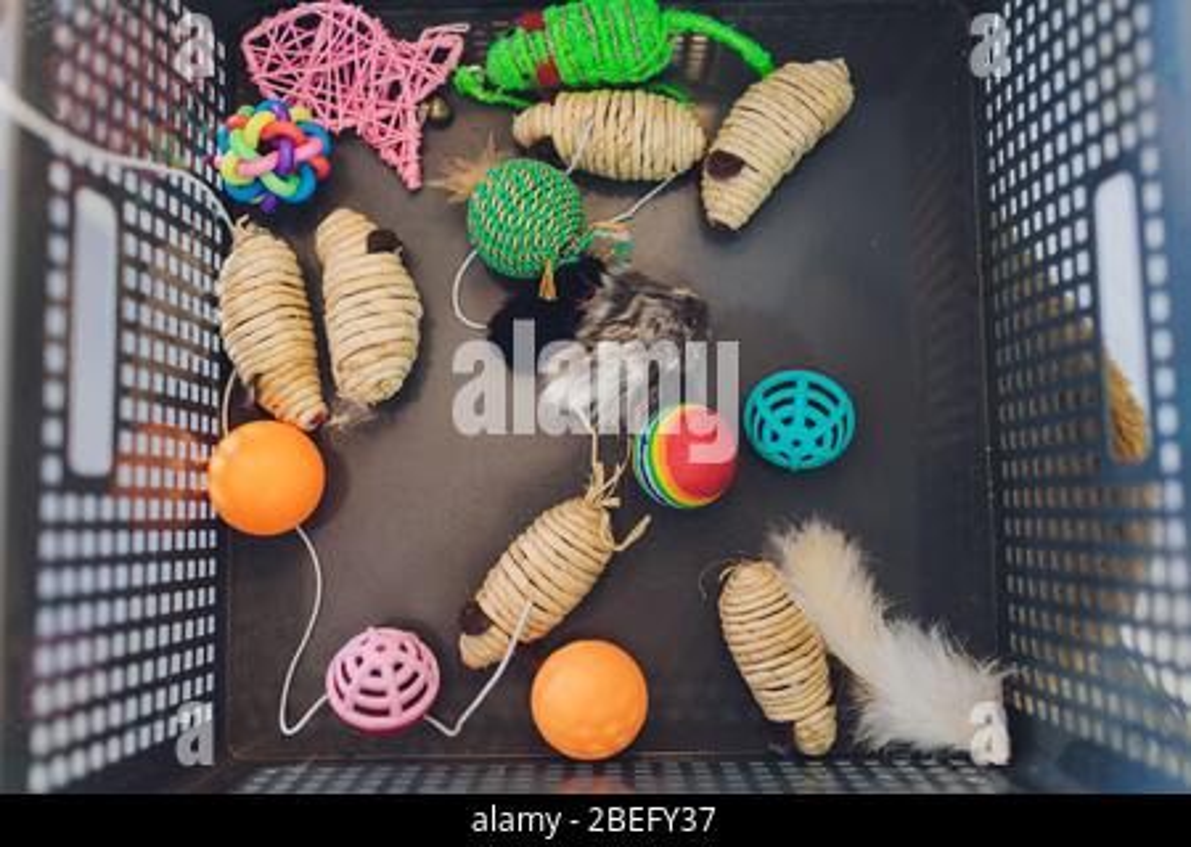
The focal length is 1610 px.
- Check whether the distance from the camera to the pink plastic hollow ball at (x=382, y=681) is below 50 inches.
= Yes
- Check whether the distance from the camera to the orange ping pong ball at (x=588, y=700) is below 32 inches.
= Yes
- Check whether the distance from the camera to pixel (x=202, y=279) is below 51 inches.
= Yes
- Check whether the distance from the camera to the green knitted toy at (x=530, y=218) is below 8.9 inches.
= No
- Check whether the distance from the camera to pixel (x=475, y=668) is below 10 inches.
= No
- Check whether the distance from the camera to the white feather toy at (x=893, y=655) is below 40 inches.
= Yes
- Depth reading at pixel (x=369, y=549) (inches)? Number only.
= 23.3
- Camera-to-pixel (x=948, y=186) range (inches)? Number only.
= 23.8
